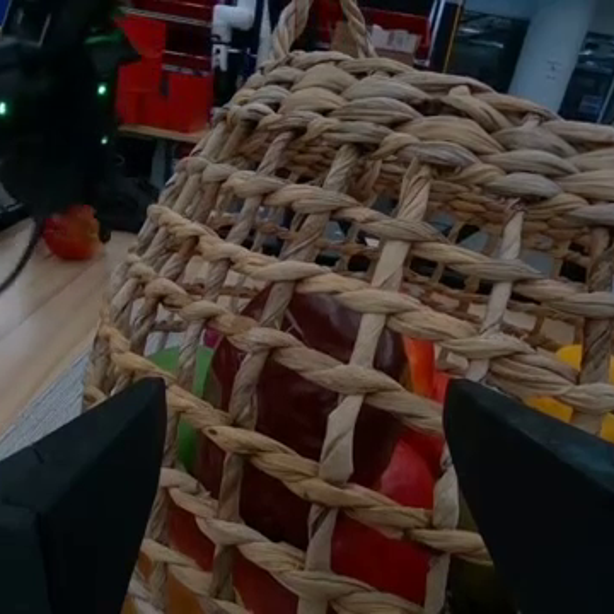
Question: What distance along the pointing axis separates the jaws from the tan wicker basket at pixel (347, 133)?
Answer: Roughly 7.5 cm ahead of the tips.

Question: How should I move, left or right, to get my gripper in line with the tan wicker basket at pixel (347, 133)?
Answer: My answer: right.

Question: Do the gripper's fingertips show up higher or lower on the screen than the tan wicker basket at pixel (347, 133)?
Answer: The gripper's fingertips are lower in the image.

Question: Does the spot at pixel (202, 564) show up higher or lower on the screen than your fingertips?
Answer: The spot at pixel (202, 564) is lower in the 2D image.

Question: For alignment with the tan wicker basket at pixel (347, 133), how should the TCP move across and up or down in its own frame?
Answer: It's 1.4 cm right and 5.0 cm up in the gripper's frame.

